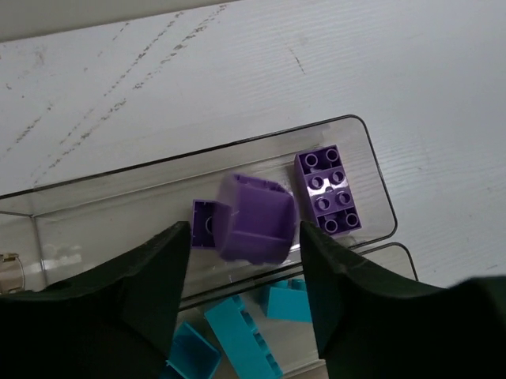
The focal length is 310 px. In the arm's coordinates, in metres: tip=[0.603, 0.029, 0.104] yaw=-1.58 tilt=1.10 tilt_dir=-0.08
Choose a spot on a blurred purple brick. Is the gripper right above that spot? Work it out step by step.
Blurred purple brick: pixel (257, 219)
Where the gripper would land: (243, 227)
Error right in the image ≈ 0.007 m
Error up in the image ≈ 0.003 m
Image right, in the arm's axes = (cos(yaw), sin(yaw)) = (cos(-1.58), sin(-1.58)) = (-0.009, -1.000)
Image up, in the arm's axes = (-sin(yaw), cos(yaw)) = (1.000, -0.009)
Move = error right · image right + error up · image up = 0.007 · (-0.009, -1.000) + 0.003 · (1.000, -0.009) = (0.003, -0.007) m
New position = tip + move = (0.603, 0.029) + (0.003, -0.007) = (0.606, 0.022) m
Length of the move = √(0.003² + (-0.007)²) = 0.008 m
Lined up (within 0.02 m)? 0.008 < 0.02, so yes
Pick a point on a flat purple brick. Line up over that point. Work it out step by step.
Flat purple brick: pixel (330, 192)
Where the gripper would land: (243, 227)
Error right in the image ≈ 0.067 m
Error up in the image ≈ 0.031 m
Image right, in the arm's axes = (cos(yaw), sin(yaw)) = (cos(-1.58), sin(-1.58)) = (-0.009, -1.000)
Image up, in the arm's axes = (-sin(yaw), cos(yaw)) = (1.000, -0.009)
Move = error right · image right + error up · image up = 0.067 · (-0.009, -1.000) + 0.031 · (1.000, -0.009) = (0.030, -0.067) m
New position = tip + move = (0.603, 0.029) + (0.030, -0.067) = (0.633, -0.038) m
Length of the move = √(0.030² + (-0.067)²) = 0.073 m
Already lined up (within 0.02 m)? 0.073 ≥ 0.02, so no
